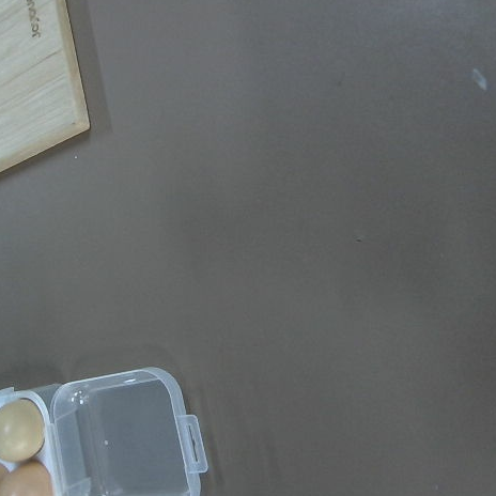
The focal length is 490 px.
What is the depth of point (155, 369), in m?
0.342
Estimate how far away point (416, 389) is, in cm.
27.4
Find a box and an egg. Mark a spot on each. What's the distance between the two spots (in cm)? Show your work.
Box: at (122, 438), depth: about 36.8 cm
Egg: at (15, 431), depth: about 35.1 cm
Offset across the image: about 7.5 cm
Depth offset = 36.8 - 35.1 = 1.7 cm
Total distance = sqrt(offset across the image^2 + depth offset^2) = sqrt(7.5^2 + 1.7^2) = 7.7 cm
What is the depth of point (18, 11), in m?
0.414
